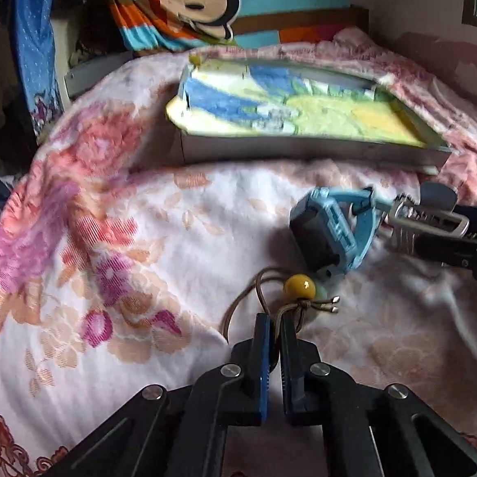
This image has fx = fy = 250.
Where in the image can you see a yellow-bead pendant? (298, 286)
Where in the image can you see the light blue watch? (326, 234)
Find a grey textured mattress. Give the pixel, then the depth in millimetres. Not in view.
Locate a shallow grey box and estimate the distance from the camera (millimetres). (298, 152), 223 mm
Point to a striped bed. Striped bed not visible.
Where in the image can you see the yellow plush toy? Yellow plush toy not found.
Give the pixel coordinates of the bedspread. (113, 218)
